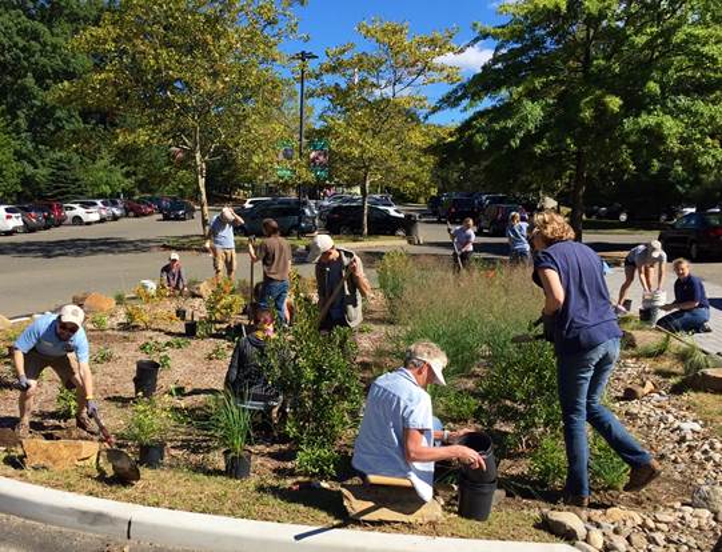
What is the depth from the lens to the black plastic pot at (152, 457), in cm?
480.1
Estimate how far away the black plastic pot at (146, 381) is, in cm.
634.4
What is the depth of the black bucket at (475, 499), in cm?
405.5
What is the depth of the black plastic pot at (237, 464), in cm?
466.8
